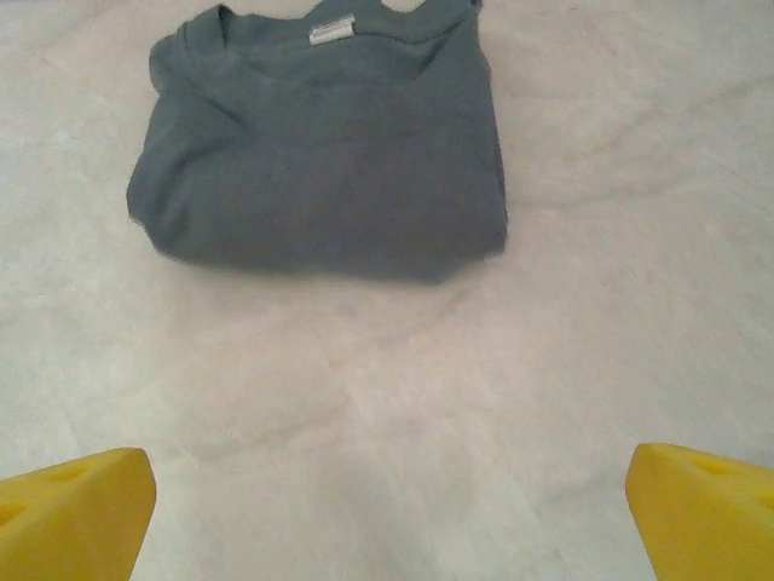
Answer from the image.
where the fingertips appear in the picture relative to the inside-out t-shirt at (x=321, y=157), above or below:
below
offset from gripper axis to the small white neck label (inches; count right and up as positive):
-1.3, 3.5
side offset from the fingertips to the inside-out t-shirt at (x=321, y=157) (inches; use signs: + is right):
-1.4
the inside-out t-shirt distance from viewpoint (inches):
10.0
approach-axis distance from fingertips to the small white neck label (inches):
9.7
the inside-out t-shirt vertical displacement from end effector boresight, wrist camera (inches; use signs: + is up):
1.0
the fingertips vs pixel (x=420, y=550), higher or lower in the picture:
higher
